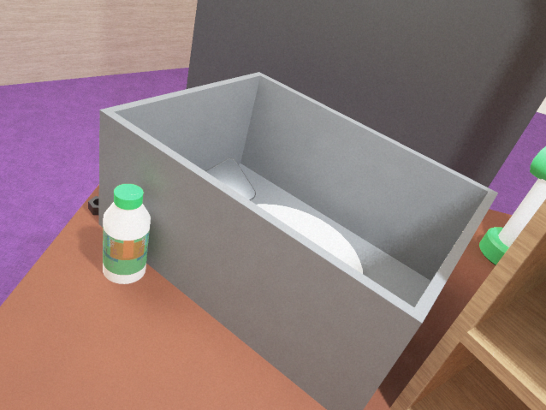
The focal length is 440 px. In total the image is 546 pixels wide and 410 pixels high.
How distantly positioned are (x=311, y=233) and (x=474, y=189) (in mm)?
233

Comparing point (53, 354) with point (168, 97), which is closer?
point (53, 354)

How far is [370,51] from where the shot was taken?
105.3 cm

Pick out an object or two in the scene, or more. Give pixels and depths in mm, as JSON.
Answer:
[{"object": "bottle", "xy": [126, 235], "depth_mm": 478}]

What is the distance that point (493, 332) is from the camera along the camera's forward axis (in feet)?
1.275

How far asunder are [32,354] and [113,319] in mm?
82

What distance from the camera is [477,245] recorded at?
0.773 meters

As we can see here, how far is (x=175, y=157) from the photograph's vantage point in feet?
1.484

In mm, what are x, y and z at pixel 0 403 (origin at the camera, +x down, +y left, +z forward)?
(175, 240, 386)

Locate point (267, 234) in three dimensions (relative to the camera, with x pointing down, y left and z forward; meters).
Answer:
(0.027, 0.005, 0.411)

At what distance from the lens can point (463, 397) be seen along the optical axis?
492 millimetres

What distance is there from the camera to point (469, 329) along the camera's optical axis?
38.1cm

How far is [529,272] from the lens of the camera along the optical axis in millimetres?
379

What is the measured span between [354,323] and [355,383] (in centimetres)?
6.9

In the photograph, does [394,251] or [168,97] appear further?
[394,251]

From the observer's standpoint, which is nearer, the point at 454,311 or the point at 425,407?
the point at 425,407

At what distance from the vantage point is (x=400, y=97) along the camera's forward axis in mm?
1108

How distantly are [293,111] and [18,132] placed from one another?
2.171 meters
